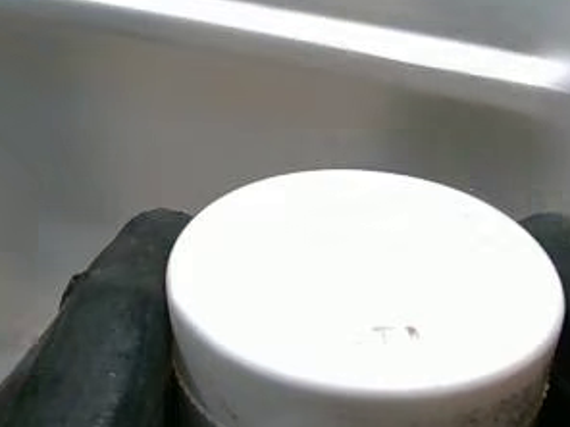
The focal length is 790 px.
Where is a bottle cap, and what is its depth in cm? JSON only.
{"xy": [368, 318], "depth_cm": 6.5}
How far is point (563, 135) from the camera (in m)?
0.25
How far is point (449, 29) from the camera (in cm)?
24.3
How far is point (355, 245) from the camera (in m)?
0.07
